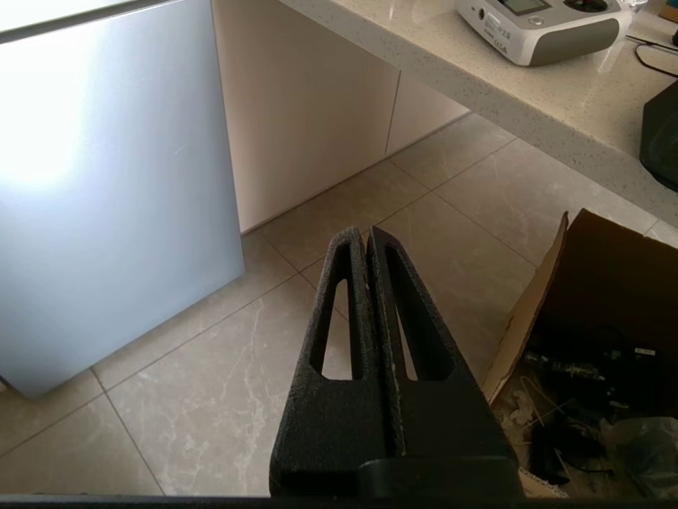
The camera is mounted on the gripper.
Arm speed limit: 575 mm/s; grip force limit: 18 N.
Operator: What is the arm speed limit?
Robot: 575 mm/s
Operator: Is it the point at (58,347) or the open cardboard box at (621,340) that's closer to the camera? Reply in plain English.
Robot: In the depth comparison of the point at (58,347) and the open cardboard box at (621,340), the closer one is the point at (58,347).
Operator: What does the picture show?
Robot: A black gripper points over a tiled floor, with a silvery panel on the left, a speckled countertop holding a white and grey device at the upper right, and an open cardboard box of assorted items at the lower right.
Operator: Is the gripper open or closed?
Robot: Closed.
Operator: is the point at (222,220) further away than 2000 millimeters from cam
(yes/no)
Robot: no
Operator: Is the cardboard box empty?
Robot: No, it has things in it.
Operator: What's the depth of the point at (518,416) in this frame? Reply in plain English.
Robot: The distance between the camera and the point at (518,416) comes out to 1147 millimeters.
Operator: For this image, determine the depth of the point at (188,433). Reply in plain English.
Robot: The z-distance from the camera to the point at (188,433) is 1075 millimeters.
